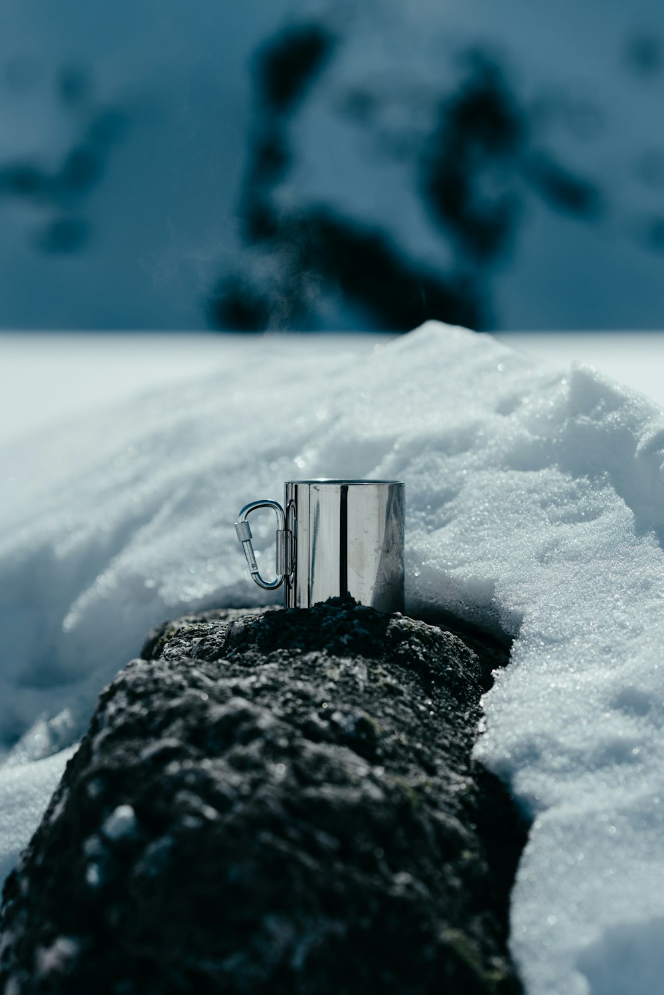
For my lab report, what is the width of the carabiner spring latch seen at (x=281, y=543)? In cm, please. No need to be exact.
roughly 3 cm
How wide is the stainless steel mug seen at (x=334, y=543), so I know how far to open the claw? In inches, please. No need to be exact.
Maybe 3 in.
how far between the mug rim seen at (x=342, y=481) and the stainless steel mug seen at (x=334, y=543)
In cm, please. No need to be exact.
It comes to 4 cm.
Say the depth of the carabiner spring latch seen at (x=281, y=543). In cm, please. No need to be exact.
It's about 71 cm away.
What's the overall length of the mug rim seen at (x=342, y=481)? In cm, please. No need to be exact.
Maybe 8 cm.
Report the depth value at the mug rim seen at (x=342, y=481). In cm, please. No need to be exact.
The mug rim seen at (x=342, y=481) sits about 69 cm away.
